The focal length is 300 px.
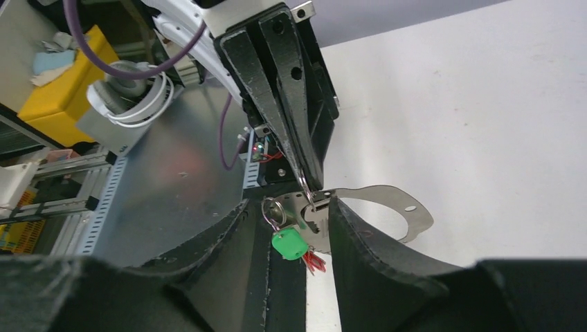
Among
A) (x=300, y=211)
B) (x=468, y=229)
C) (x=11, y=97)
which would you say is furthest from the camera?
(x=11, y=97)

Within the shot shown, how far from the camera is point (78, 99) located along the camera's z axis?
2060 mm

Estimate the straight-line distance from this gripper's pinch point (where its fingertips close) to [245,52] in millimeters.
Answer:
122

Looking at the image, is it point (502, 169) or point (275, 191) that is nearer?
point (502, 169)

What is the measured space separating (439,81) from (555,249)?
1.075 ft

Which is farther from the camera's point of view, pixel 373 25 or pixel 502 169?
pixel 373 25

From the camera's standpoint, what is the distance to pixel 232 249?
91mm

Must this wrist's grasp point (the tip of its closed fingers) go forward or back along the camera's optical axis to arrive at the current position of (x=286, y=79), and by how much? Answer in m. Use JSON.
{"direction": "forward", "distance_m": 0.061}

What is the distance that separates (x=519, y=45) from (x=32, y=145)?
3.10 m

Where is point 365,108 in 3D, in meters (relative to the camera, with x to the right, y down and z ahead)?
(0.137, -0.115, 0.576)

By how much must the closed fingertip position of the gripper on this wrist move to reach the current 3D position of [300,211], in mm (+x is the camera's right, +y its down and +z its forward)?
(6, 14, 71)

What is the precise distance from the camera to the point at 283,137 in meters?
0.21

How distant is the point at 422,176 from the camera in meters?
0.47

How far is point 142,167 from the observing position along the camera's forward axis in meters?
0.70

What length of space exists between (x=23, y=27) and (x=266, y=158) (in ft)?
8.78

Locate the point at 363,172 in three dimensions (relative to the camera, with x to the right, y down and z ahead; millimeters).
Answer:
(117, 7, 507)

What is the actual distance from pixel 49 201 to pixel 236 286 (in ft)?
2.88

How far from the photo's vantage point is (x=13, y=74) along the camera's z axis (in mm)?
2076

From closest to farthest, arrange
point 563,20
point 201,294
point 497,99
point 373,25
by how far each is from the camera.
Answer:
point 201,294 → point 497,99 → point 563,20 → point 373,25

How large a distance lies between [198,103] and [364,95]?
1.370 ft

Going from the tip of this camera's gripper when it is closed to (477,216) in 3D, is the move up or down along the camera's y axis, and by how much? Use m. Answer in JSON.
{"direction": "down", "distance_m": 0.049}

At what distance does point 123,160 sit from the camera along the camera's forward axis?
73.7 cm

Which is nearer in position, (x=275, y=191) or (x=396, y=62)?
(x=275, y=191)

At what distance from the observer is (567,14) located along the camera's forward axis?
53.9cm

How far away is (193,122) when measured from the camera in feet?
2.38

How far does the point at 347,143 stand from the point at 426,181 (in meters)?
0.15

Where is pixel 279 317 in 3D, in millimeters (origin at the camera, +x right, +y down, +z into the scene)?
(-21, 216, 430)
